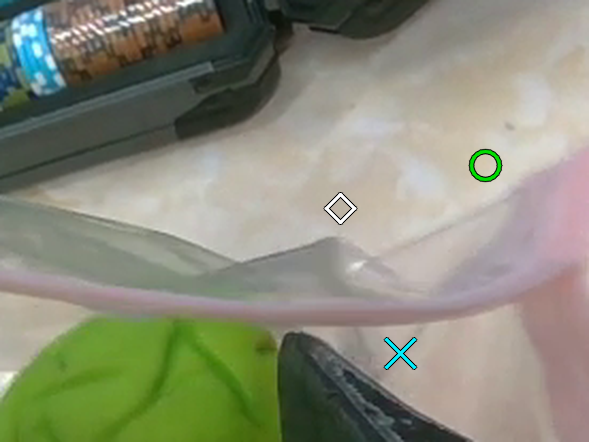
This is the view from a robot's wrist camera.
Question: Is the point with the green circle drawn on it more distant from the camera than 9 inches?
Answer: yes

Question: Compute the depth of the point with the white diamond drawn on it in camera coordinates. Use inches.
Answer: about 15.3 inches

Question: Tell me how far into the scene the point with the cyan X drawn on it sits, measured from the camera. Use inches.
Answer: about 14.3 inches

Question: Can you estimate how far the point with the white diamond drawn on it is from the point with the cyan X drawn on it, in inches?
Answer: about 2.6 inches

